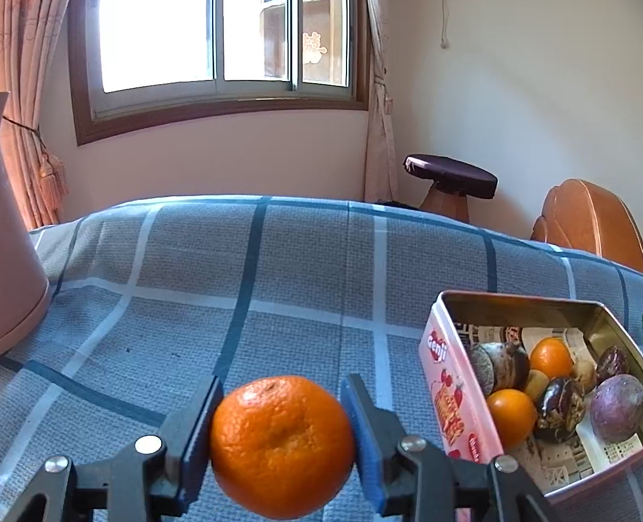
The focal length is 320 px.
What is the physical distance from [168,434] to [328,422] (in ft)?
0.151

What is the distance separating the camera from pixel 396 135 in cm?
236.4

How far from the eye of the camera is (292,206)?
0.285 meters

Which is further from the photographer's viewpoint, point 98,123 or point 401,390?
point 98,123

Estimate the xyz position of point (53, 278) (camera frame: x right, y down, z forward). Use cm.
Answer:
(-28.6, 0.9, 25.9)

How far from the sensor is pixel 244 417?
80mm

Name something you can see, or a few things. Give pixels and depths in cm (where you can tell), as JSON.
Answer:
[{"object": "stool", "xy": [451, 184], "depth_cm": 177.4}, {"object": "brown leather chair", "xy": [591, 226]}, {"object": "blue plaid tablecloth", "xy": [196, 284], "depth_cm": 24.6}, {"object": "purple round fruit", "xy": [617, 408]}, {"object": "dark wrinkled fruit", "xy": [559, 408]}]

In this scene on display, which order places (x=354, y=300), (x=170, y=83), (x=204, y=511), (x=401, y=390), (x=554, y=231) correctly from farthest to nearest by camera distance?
1. (x=554, y=231)
2. (x=170, y=83)
3. (x=354, y=300)
4. (x=401, y=390)
5. (x=204, y=511)

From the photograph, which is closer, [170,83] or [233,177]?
[170,83]

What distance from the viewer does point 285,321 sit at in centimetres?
23.1

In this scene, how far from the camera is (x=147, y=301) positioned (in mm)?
236

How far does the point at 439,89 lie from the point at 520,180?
866 mm

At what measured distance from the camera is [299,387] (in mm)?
91

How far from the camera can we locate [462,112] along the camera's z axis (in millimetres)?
2021

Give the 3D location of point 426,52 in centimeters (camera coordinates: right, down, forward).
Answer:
(82.0, -156.3, 194.8)

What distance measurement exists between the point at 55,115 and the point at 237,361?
96.6 cm

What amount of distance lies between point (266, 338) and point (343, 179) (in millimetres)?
2006

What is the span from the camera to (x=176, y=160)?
1073 mm
